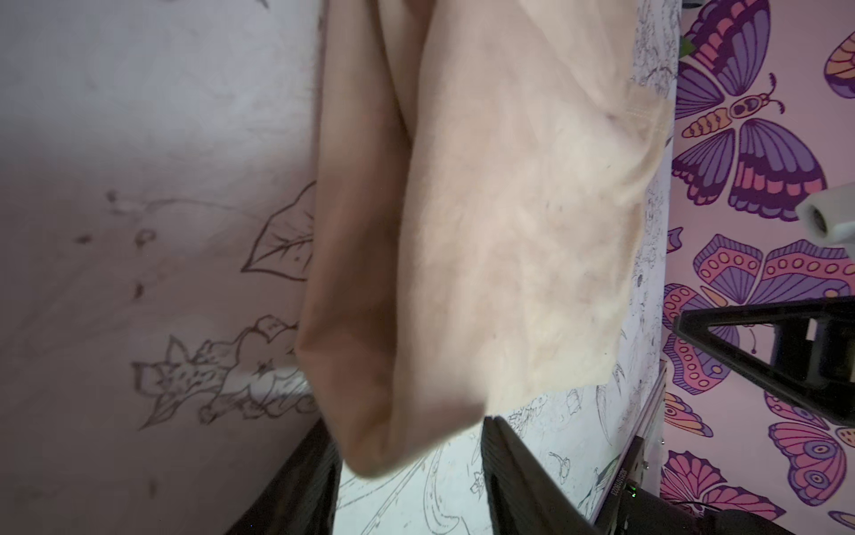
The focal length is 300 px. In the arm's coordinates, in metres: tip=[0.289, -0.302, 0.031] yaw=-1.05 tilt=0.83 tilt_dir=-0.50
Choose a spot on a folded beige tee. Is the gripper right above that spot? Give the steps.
Folded beige tee: pixel (485, 208)
Where the gripper would land: (380, 408)
Gap right in the picture ≈ 0.011 m
Gap up in the picture ≈ 0.065 m
Picture right, in the arm's axes = (cos(yaw), sin(yaw)) = (cos(-1.05), sin(-1.05)) = (0.498, -0.867)
Picture up, in the arm's axes = (-sin(yaw), cos(yaw)) = (0.867, 0.498)
Move = gap right × picture right + gap up × picture up = 0.011 × (0.498, -0.867) + 0.065 × (0.867, 0.498) = (0.062, 0.023) m
Target = tip + move = (0.289, -0.302) + (0.062, 0.023) = (0.351, -0.279) m
Length of the move = √(0.062² + 0.023²) = 0.066 m
Lined up (within 0.02 m)? 0.066 ≥ 0.02, so no
